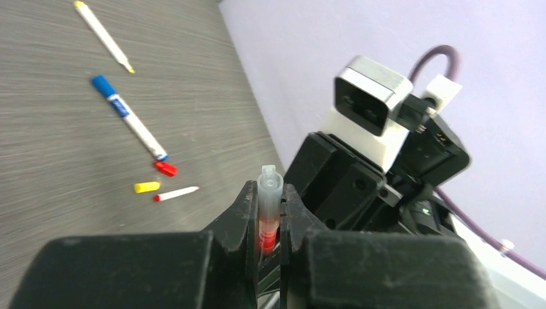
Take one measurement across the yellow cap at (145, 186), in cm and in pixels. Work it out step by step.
True span ≈ 3.3 cm
Edges: (134, 188), (159, 185)
Span in the image = √((159 − 134)² + (188 − 185)²) = 25 px
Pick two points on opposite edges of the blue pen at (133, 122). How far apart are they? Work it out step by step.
True span ≈ 14.3 cm
Edges: (95, 76), (165, 160)
Span in the image = √((165 − 95)² + (160 − 76)²) = 109 px
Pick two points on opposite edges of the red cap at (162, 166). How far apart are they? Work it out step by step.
True span ≈ 3.4 cm
Edges: (154, 162), (175, 173)
Span in the image = √((175 − 154)² + (173 − 162)²) = 24 px
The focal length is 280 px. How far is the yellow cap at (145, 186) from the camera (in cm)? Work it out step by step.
Distance from the camera = focal length × true span ÷ span in the image = 280 × 3.3 ÷ 25 = 37.0 cm
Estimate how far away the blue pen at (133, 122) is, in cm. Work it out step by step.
Distance from the camera = focal length × true span ÷ span in the image = 280 × 14.3 ÷ 109 = 36.7 cm
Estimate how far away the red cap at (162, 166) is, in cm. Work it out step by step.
Distance from the camera = focal length × true span ÷ span in the image = 280 × 3.4 ÷ 24 = 39.7 cm
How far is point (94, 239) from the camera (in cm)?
3.4
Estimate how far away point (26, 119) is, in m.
0.295
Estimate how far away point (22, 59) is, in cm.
31.0
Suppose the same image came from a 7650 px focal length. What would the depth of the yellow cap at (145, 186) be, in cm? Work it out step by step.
Distance from the camera = focal length × true span ÷ span in the image = 7650 × 3.3 ÷ 25 = 1009.8 cm
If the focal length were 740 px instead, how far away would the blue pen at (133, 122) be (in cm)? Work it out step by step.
Distance from the camera = focal length × true span ÷ span in the image = 740 × 14.3 ÷ 109 = 97.1 cm
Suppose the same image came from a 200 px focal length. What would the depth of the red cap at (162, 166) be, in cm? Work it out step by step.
Distance from the camera = focal length × true span ÷ span in the image = 200 × 3.4 ÷ 24 = 28.3 cm
